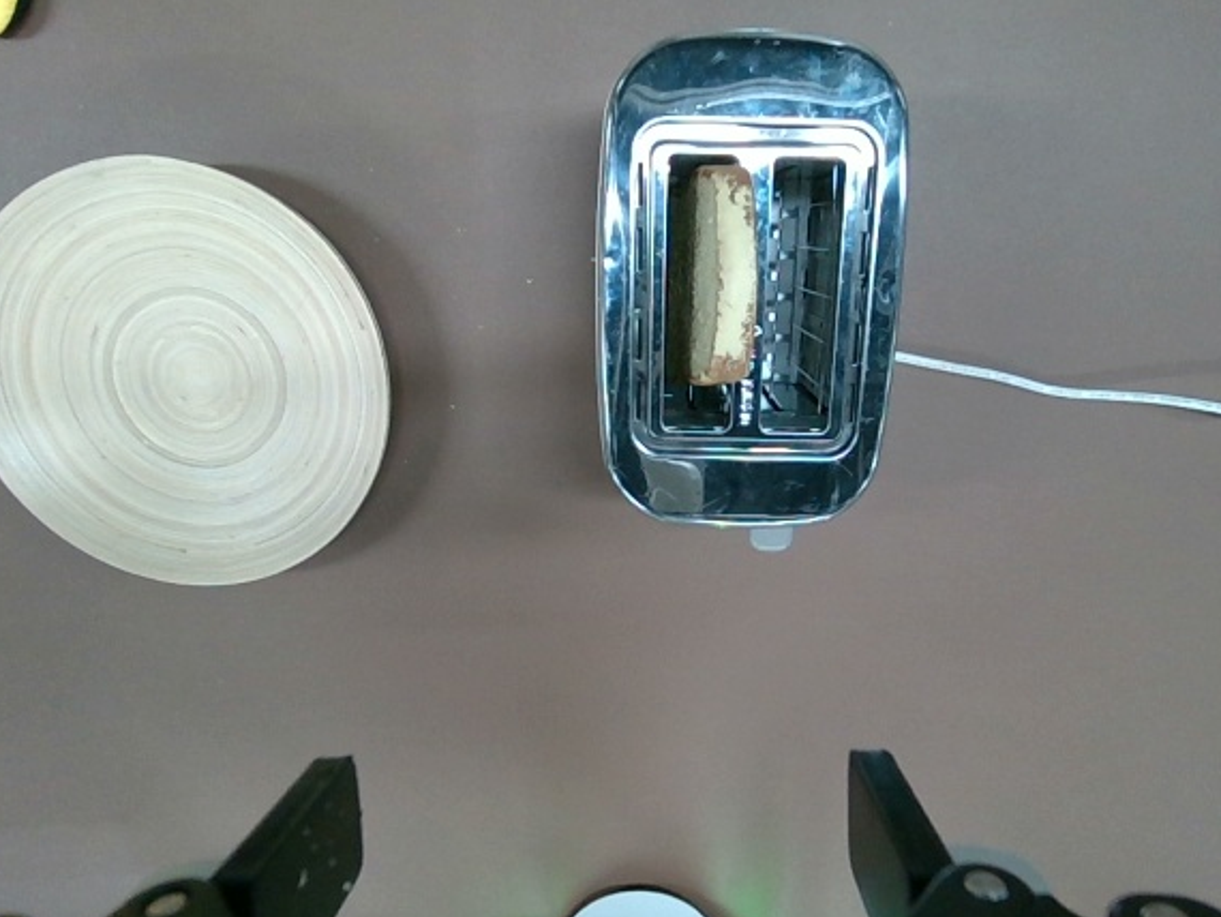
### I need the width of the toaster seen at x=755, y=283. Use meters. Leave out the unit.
0.15

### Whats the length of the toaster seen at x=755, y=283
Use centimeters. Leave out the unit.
25

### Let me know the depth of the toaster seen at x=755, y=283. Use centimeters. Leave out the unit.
37

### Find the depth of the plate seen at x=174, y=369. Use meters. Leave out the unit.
0.60

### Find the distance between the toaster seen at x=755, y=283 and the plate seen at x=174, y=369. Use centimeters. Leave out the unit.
46

